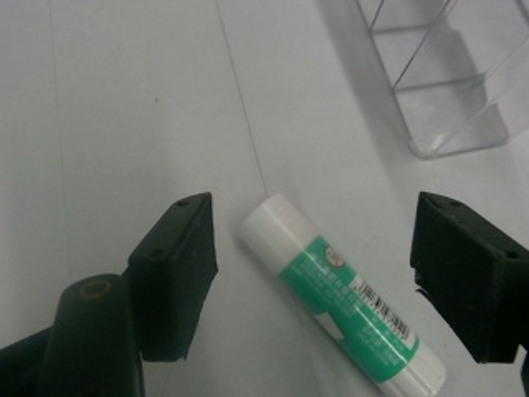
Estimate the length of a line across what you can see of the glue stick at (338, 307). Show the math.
Actual size: about 2.4 cm
Edges: (320, 324), (365, 283)
Size in the image = sqrt((365 - 320)^2 + (324 - 283)^2) = 61 px
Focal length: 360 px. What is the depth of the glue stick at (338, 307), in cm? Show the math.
Distance = focal length * actual size / size in the image = 360 * 2.4 / 61 = 14.2 cm
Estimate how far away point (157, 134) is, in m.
0.178
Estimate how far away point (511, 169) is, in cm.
19.2
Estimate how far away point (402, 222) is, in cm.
17.7
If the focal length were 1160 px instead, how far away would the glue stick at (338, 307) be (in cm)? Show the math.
Distance = focal length * actual size / size in the image = 1160 * 2.4 / 61 = 45.6 cm
